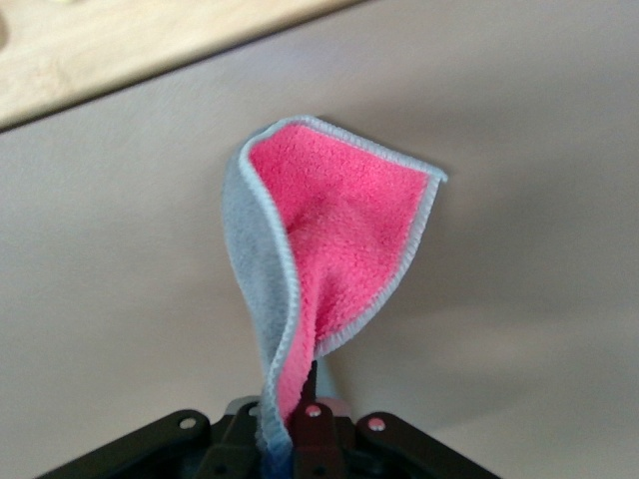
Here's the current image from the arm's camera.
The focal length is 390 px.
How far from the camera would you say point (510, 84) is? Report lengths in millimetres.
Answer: 177 millimetres
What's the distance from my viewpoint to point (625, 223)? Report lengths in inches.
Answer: 7.9 inches
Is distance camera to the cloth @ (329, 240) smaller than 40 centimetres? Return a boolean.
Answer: true
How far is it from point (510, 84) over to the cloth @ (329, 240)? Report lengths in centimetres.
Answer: 11.1 centimetres
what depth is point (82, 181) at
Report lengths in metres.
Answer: 0.198 metres
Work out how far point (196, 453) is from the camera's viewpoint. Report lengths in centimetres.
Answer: 10.5 centimetres
